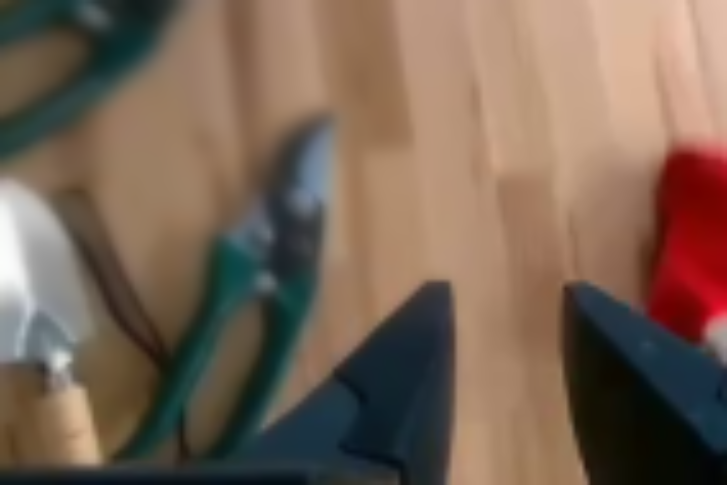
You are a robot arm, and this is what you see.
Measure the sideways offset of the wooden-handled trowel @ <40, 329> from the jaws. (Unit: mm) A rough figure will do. Left 164 millimetres
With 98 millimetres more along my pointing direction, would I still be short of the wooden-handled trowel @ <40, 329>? Yes
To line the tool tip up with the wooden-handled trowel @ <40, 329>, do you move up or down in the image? Down
